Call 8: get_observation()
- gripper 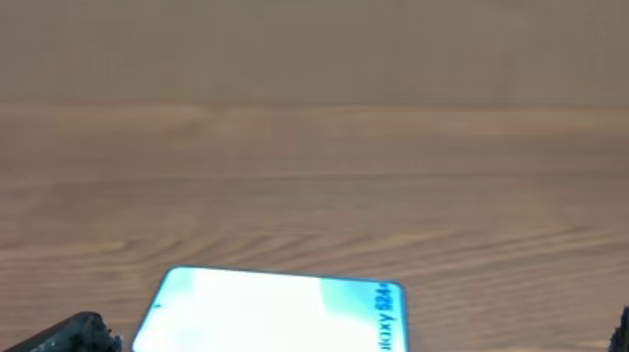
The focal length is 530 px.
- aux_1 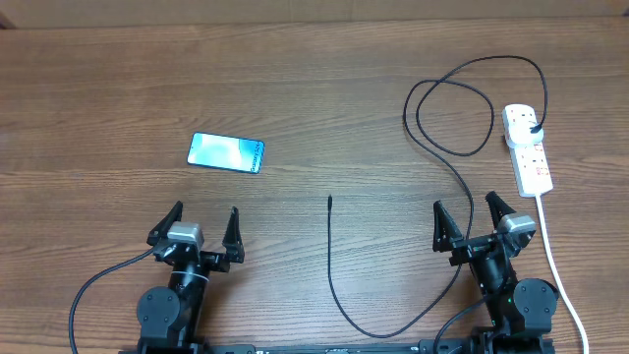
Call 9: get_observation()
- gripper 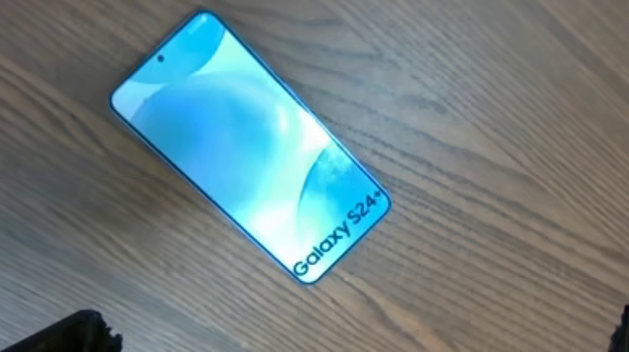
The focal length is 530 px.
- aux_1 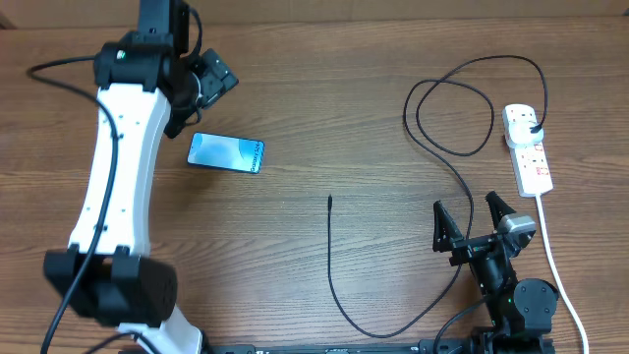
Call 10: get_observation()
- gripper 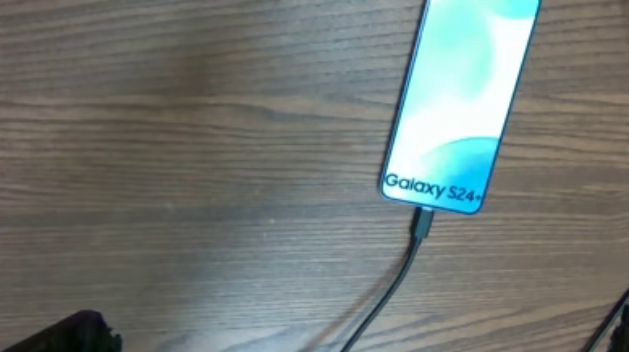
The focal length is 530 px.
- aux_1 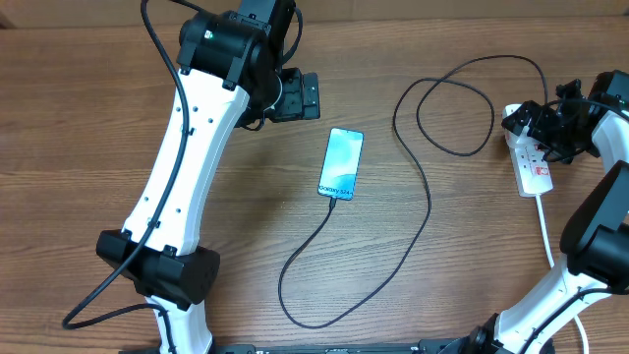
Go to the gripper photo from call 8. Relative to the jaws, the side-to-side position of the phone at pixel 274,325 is 2.2 inches left.
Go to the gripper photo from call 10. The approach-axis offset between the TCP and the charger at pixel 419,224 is 9.4 inches.
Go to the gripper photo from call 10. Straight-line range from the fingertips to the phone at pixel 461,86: 10.7 inches.
